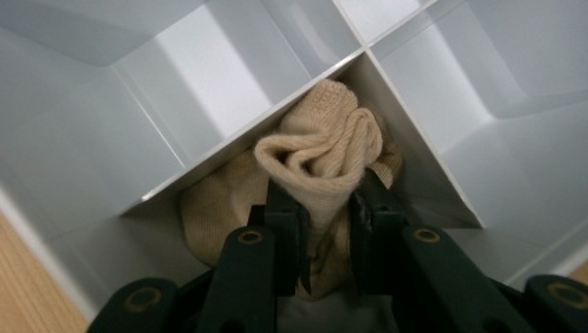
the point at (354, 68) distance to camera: 8.2 cm
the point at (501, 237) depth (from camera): 7.8 cm
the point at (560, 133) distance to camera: 10.7 cm
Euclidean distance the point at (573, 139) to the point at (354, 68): 8.1 cm
